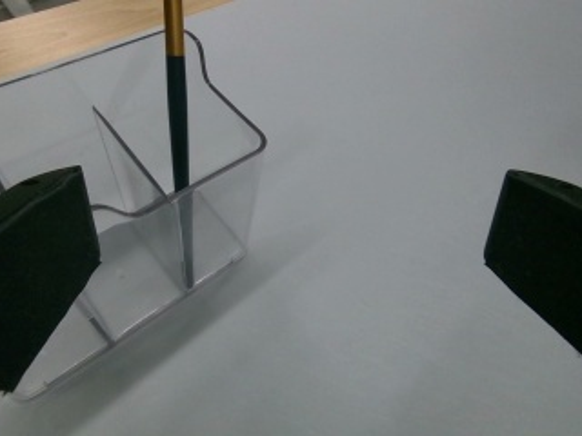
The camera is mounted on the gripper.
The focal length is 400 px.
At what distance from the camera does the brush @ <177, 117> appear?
I'd estimate 157 millimeters.
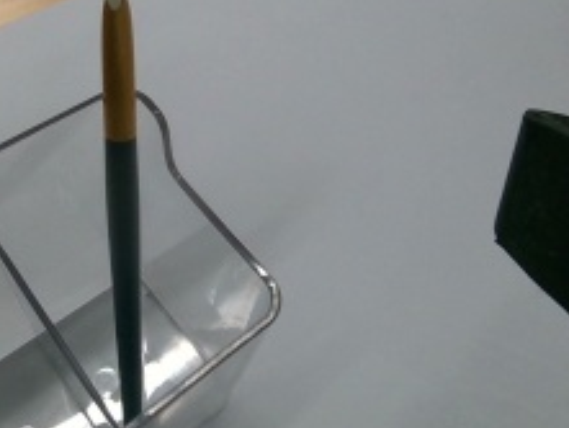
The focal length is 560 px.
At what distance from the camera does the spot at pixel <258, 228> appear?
I'd estimate 231 millimeters.
